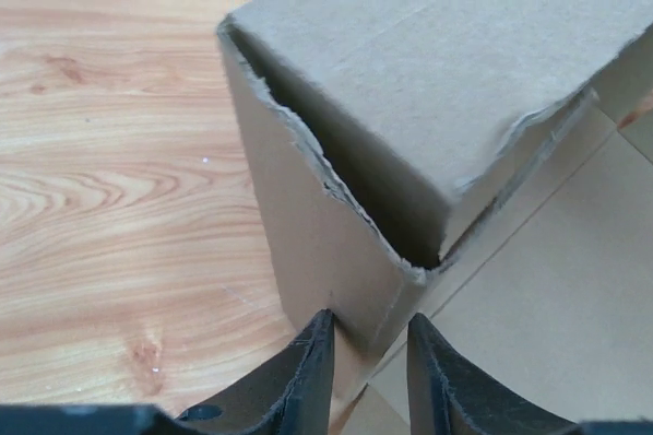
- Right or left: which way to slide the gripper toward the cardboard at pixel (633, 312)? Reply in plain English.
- The lateral correction needed for the cardboard at pixel (633, 312) is to the right.
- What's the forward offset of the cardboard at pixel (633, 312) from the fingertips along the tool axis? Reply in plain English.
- Measured along the approach axis, the fingertips are short of the cardboard at pixel (633, 312) by 3.2 inches.
